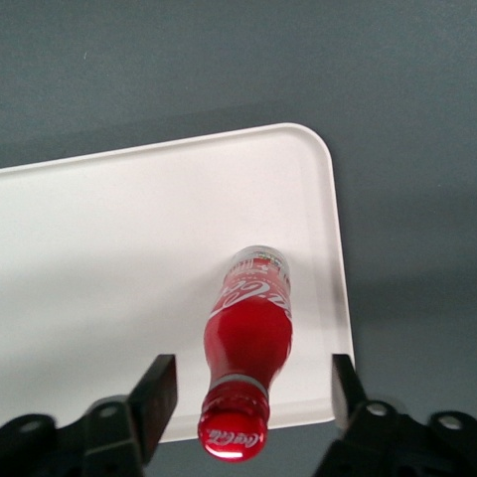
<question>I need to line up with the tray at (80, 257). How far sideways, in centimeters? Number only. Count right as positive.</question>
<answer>-15.4</answer>
